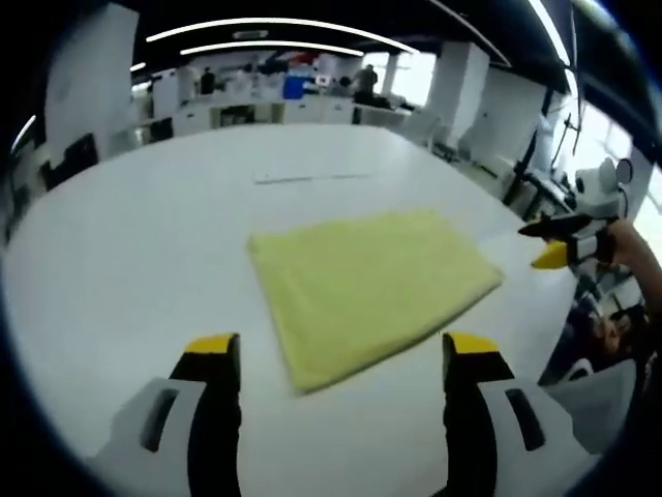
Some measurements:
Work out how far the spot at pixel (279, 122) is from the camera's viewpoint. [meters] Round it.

2.15 meters

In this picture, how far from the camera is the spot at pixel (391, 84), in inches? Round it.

178 inches

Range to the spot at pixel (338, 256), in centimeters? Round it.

31 centimeters

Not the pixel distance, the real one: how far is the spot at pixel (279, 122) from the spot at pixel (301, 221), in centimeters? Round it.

231 centimeters

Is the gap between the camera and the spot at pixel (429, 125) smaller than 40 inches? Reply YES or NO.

NO

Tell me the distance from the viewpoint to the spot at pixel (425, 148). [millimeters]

2410 millimeters

